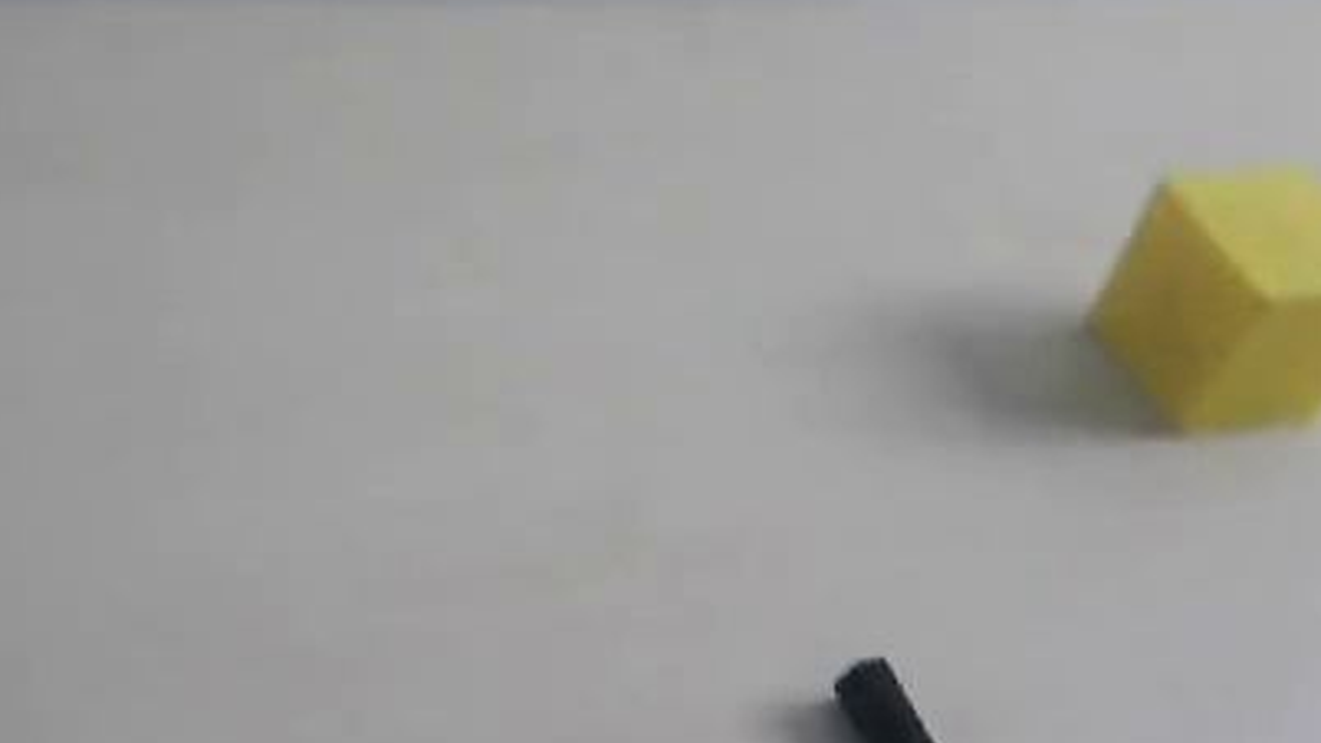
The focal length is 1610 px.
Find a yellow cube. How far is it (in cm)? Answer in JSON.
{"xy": [1253, 287], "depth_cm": 49.0}
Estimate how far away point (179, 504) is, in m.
0.43
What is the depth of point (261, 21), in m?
0.60
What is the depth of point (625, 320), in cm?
51.6
